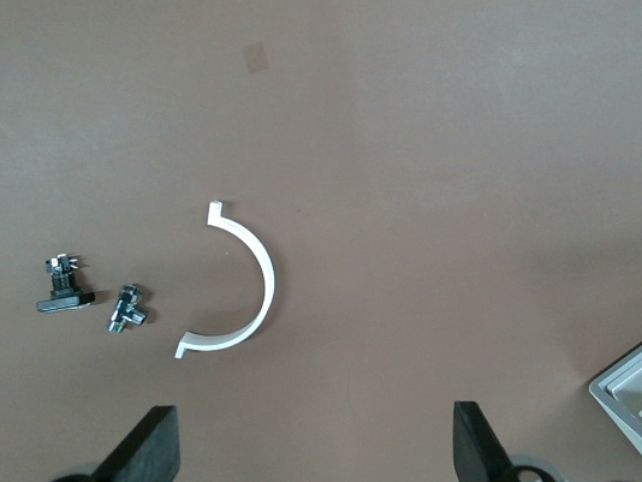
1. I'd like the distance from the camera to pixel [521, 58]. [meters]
Pixel [521, 58] has a depth from the camera of 0.500 m.
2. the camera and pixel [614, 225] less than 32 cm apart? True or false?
false
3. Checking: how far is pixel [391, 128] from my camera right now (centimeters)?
Seen from the camera, pixel [391, 128] lies at a depth of 52.2 cm.
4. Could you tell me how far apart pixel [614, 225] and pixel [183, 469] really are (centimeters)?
In the real scene, pixel [614, 225] and pixel [183, 469] are separated by 62.3 cm, point to point.
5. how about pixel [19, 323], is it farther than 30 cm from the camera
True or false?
true
